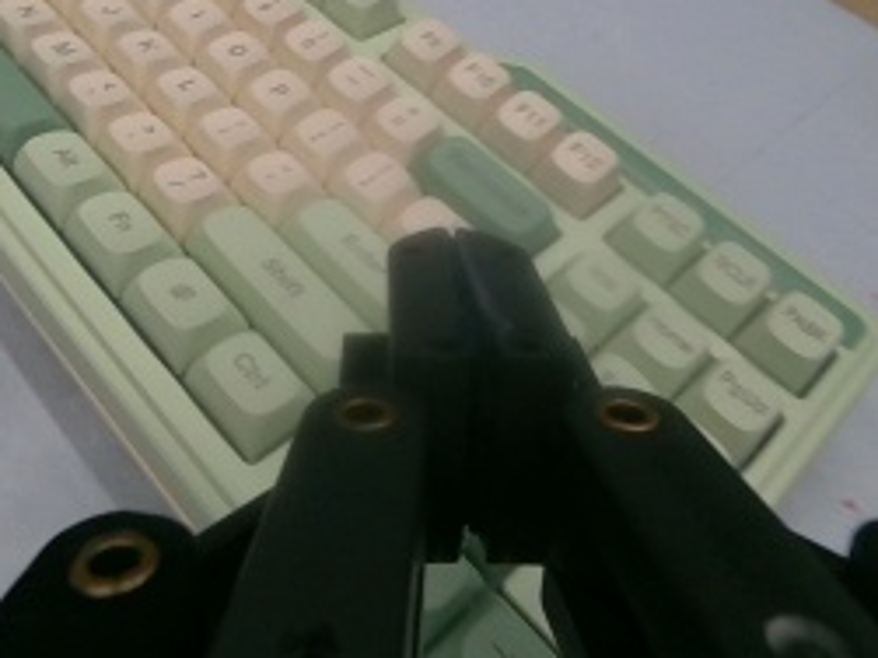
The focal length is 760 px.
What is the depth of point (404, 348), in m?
0.08
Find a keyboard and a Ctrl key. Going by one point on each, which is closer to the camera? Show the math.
Keyboard: at (176, 103), depth ~ 19.0 cm
Ctrl key: at (246, 386), depth ~ 14.5 cm
Depths: 14.5 < 19.0
Closer: Ctrl key
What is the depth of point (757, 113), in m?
0.30
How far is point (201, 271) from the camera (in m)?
0.16
